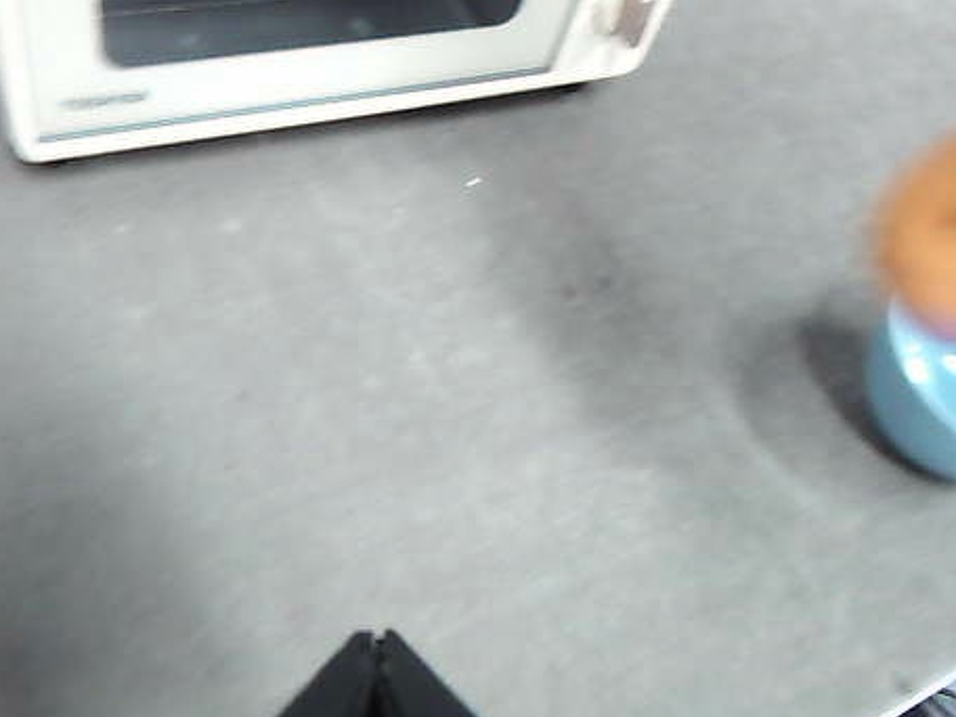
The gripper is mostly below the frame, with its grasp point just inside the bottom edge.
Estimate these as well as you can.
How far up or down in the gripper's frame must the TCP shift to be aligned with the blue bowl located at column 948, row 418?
Shift 6.4 cm down.

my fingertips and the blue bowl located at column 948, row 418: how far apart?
42.9 cm from the fingertips.

